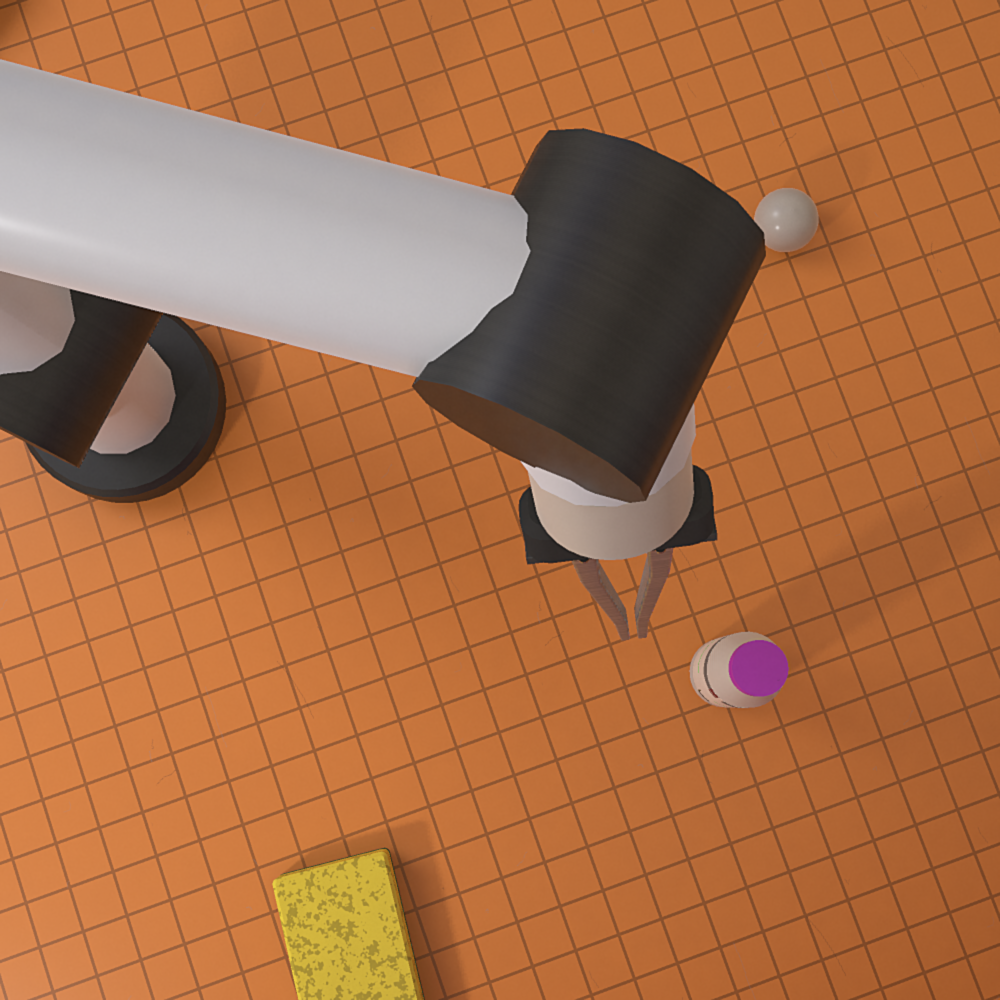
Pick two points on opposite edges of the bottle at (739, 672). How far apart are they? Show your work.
True size ≈ 4.1 cm
Edges: (739, 633), (739, 707)
Size in pixels = 707 - 633 = 74 px
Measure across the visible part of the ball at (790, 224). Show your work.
True size ≈ 3.8 cm
Edges: (775, 191), (801, 247)
Size in pixels = √((801 - 775)² + (247 - 191)²) = 62 px
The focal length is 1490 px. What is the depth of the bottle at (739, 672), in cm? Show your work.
Distance from the camera = focal length × true size / size in pixels = 1490 × 4.1 / 74 = 82.6 cm
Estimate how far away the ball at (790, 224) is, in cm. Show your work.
Distance from the camera = focal length × true size / size in pixels = 1490 × 3.8 / 62 = 91.3 cm
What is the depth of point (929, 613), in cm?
92.6
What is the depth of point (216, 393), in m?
0.910
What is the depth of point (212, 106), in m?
0.968
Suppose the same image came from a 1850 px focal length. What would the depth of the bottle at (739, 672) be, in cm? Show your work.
Distance from the camera = focal length × true size / size in pixels = 1850 × 4.1 / 74 = 102.5 cm
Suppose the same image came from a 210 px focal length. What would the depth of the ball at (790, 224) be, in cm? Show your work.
Distance from the camera = focal length × true size / size in pixels = 210 × 3.8 / 62 = 12.9 cm
